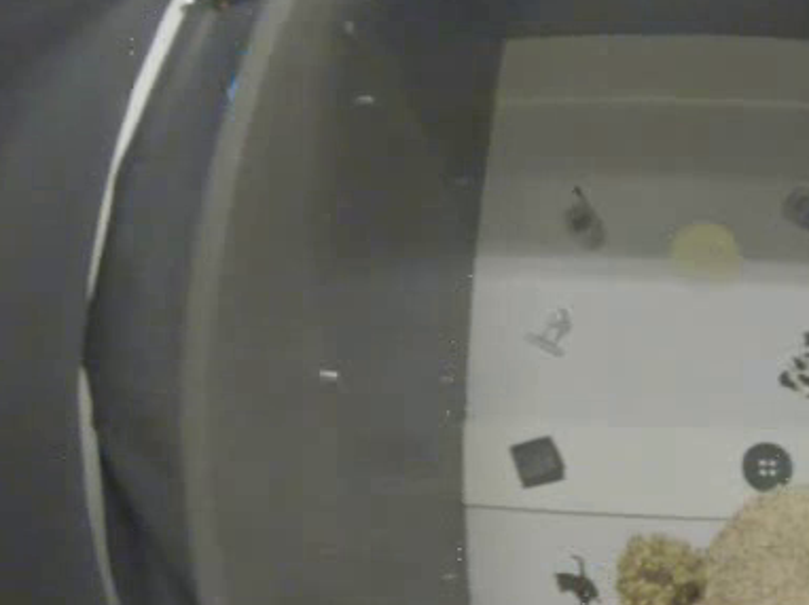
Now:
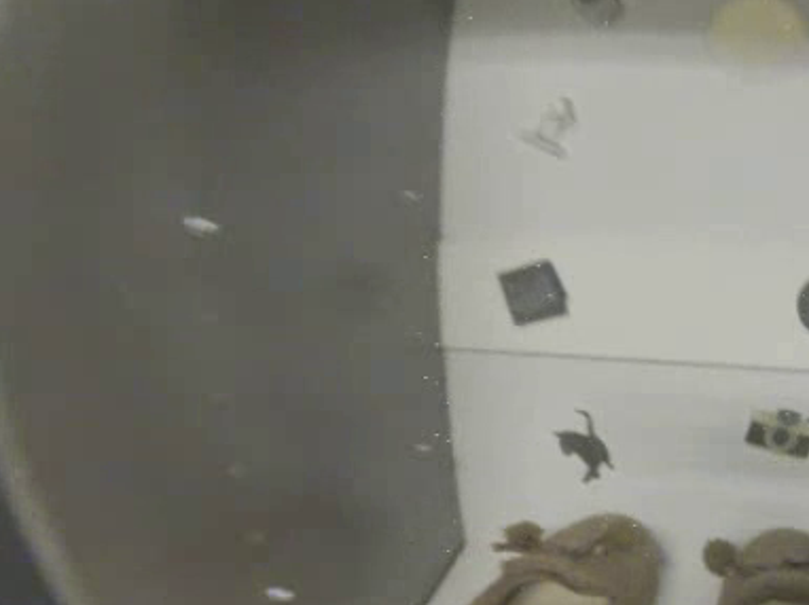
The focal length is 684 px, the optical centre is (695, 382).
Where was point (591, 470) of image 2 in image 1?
[583, 604]
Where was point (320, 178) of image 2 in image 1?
[389, 358]
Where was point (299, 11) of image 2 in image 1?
[379, 231]
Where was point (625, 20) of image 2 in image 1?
[606, 244]
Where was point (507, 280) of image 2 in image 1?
[517, 451]
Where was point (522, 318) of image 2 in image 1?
[528, 482]
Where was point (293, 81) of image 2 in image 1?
[375, 284]
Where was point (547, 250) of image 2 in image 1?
[548, 428]
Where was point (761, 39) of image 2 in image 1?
[707, 259]
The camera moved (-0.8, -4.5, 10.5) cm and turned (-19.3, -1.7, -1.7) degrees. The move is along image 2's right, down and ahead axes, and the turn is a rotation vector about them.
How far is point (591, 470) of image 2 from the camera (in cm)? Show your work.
In image 1: (583, 604)
Lens distortion: too large to triangulate
Depth ≈ 42.6 cm
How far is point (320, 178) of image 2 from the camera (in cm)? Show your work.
In image 1: (389, 358)
Lens distortion: too large to triangulate
Depth ≈ 24.2 cm
